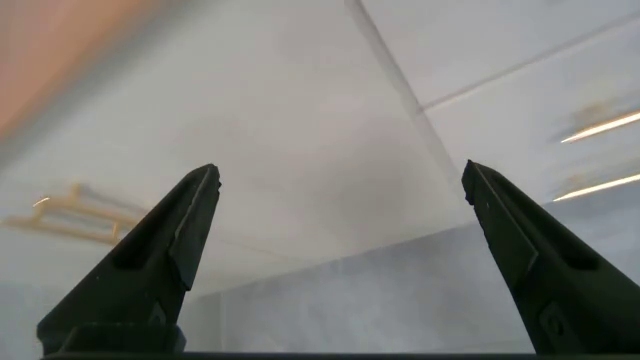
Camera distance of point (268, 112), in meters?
0.289 m
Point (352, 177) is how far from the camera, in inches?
16.6 in
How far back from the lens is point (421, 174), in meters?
0.443 m
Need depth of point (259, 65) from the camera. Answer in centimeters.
24.3 cm
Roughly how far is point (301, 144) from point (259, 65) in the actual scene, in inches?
4.4 in
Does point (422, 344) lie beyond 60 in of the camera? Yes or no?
no
